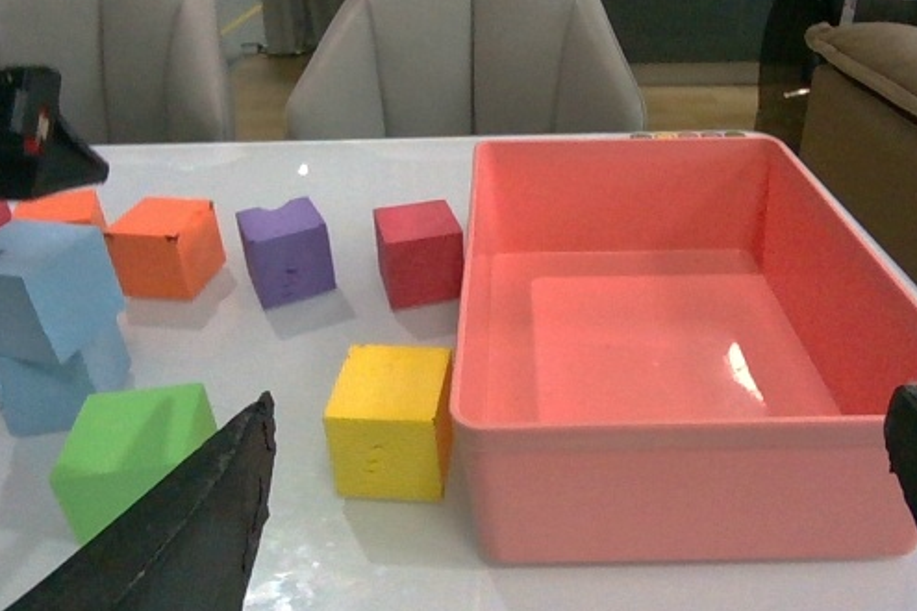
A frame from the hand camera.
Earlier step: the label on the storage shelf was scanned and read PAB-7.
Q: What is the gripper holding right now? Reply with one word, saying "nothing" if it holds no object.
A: Nothing
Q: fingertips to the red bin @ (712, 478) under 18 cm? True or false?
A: False.
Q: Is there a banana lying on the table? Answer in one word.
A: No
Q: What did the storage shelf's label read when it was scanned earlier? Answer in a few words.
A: It read PAB-7
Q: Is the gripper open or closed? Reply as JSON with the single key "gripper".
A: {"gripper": "open"}
